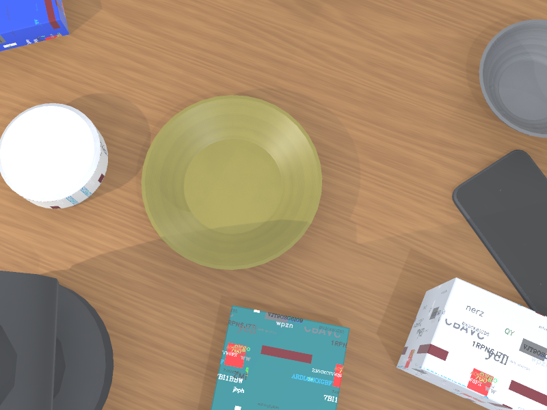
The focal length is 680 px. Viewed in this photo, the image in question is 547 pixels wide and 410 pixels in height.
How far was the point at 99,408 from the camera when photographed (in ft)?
1.746

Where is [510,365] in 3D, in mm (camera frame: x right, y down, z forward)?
(160, 108, 460)

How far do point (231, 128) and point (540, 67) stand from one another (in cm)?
28.1

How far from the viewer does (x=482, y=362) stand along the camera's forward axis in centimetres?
46.0

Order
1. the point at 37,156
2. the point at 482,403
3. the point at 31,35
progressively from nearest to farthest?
the point at 482,403 < the point at 37,156 < the point at 31,35

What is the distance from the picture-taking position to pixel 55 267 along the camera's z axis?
57.2 centimetres

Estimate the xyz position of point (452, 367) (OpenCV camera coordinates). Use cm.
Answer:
(12.0, 10.9, 45.9)

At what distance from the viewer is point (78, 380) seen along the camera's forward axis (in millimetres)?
518

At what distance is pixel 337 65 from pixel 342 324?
0.229 meters

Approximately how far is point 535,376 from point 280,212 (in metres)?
0.234

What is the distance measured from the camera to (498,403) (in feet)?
1.496

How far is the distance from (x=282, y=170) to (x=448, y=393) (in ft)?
0.749

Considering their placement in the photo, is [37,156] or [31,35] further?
[31,35]

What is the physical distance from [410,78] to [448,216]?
0.128 metres

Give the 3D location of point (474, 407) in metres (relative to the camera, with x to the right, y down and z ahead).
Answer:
(0.161, 0.162, 0.547)

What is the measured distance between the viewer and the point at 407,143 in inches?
23.49

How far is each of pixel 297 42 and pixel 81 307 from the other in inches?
11.70

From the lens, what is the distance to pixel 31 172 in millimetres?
555

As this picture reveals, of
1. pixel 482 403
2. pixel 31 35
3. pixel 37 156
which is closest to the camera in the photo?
pixel 482 403

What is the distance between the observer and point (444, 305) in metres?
0.473

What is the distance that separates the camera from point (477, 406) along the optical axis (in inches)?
21.53

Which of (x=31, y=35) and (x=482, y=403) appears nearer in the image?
(x=482, y=403)
